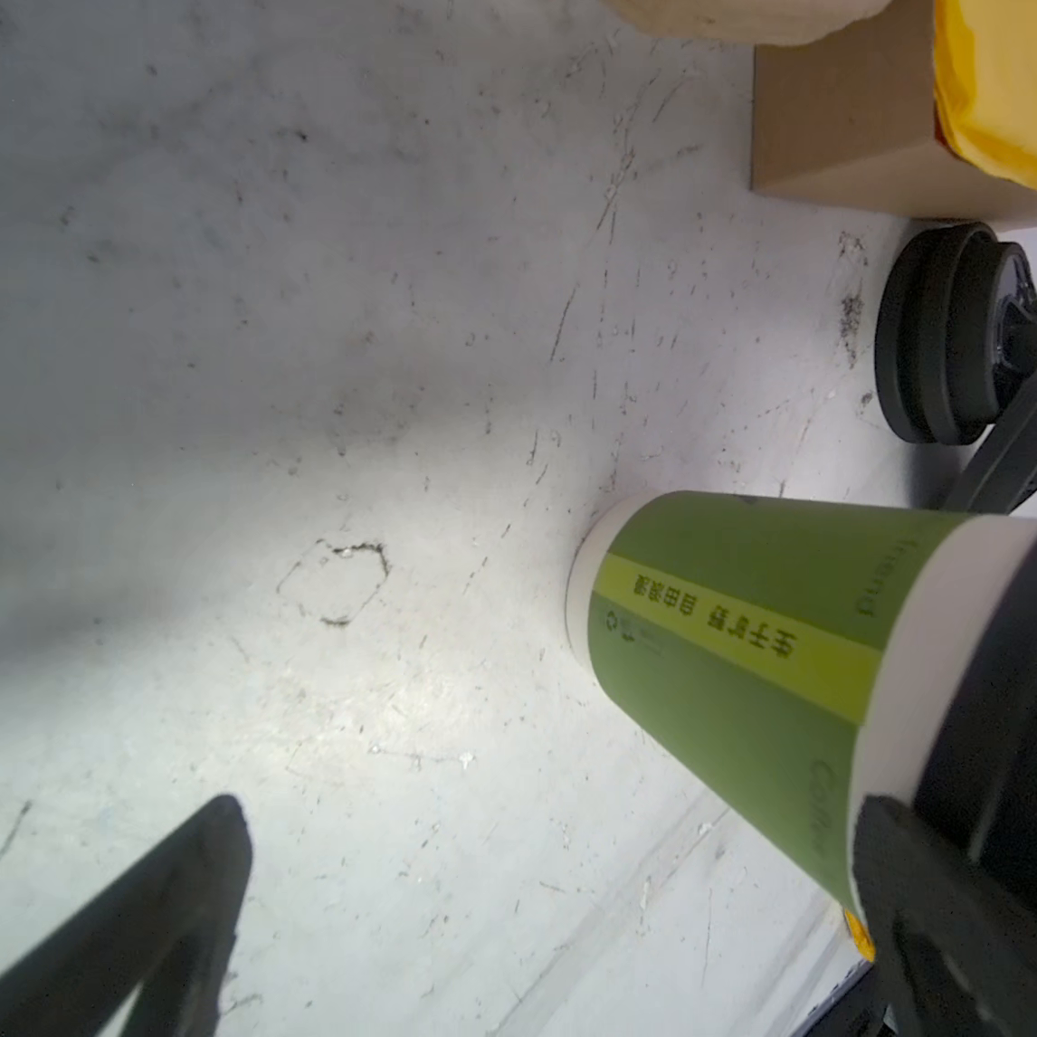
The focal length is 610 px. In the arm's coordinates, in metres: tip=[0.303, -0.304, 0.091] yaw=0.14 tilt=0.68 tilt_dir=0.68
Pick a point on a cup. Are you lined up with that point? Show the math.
Cup: at (742, 666)
Where the gripper would land, going straight down: (386, 667)
Gap right in the picture ≈ 0.047 m
Gap up in the picture ≈ 0.013 m
Picture right, in the arm's axes = (cos(yaw), sin(yaw)) = (cos(0.14), sin(0.14)) = (0.990, 0.140)
Picture up, in the arm's axes = (-sin(yaw), cos(yaw)) = (-0.140, 0.990)
Move = gap right × picture right + gap up × picture up = 0.047 × (0.990, 0.140) + 0.013 × (-0.140, 0.990) = (0.045, 0.019) m
New position = tip + move = (0.303, -0.304) + (0.045, 0.019) = (0.348, -0.285) m
Length of the move = √(0.045² + 0.019²) = 0.049 m
Lined up (within 0.02 m)? 0.049 ≥ 0.02, so no
